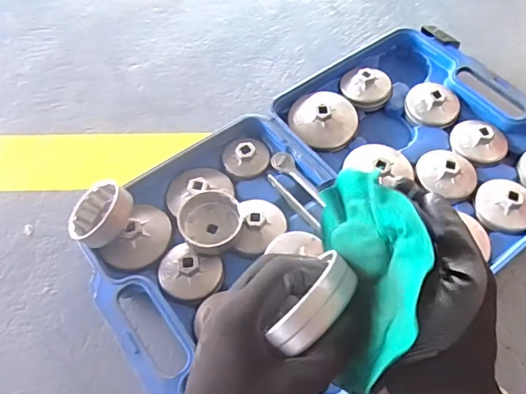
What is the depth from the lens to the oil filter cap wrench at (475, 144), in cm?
67.2
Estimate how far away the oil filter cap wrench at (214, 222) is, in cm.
59.1
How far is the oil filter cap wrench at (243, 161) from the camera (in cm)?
66.1
